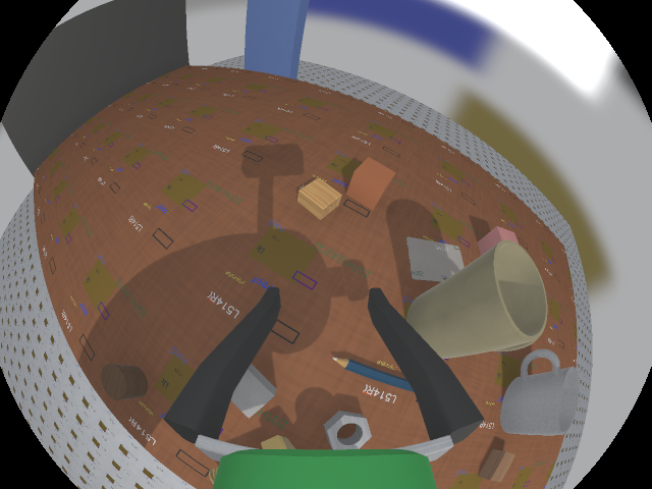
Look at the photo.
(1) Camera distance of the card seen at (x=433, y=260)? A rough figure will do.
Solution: 0.23m
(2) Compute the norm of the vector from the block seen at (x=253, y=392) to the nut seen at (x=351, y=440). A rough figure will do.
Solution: 0.09m
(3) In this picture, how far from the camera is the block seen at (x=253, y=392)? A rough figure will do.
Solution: 0.11m
